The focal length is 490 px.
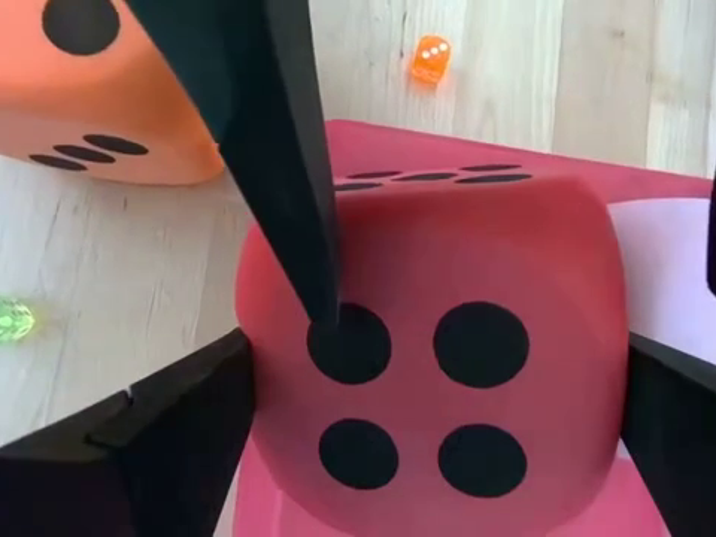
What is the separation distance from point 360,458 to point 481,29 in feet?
0.643

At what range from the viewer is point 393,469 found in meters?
0.106

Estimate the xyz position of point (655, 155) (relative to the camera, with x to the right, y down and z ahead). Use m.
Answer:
(0.141, -0.053, 0.220)

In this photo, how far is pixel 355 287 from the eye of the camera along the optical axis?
100mm

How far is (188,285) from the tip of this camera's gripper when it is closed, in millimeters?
119

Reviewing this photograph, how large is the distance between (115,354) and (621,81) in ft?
0.822

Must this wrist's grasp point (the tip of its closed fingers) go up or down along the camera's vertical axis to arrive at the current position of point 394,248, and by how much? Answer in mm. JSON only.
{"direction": "up", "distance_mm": 22}

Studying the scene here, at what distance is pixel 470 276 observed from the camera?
0.096 meters

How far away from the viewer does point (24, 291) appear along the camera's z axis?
0.612 feet

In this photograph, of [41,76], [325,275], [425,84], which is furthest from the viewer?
[425,84]

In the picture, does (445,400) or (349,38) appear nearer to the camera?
(445,400)

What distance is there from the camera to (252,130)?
0.071 m

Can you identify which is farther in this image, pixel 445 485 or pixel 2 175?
pixel 2 175

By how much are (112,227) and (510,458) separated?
0.166 metres

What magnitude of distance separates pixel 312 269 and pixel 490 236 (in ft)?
0.117

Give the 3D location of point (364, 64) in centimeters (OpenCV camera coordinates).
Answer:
(0.3, -8.8, 21.0)

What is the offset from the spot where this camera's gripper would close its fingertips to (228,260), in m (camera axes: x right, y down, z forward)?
(-0.068, -0.021, 0.087)

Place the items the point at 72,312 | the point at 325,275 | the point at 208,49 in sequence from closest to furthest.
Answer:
the point at 208,49 < the point at 325,275 < the point at 72,312

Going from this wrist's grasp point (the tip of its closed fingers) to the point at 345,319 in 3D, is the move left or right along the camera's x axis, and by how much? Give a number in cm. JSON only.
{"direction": "left", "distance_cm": 2.0}

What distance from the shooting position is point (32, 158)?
170 mm

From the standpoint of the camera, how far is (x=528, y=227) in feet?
0.310

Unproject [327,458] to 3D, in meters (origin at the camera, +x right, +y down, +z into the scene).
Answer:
(-0.007, 0.042, 0.107)

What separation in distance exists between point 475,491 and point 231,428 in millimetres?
52

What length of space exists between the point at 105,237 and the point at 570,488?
178 millimetres

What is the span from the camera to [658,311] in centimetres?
12.2

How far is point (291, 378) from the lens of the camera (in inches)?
4.13

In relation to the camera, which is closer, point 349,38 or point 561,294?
point 561,294
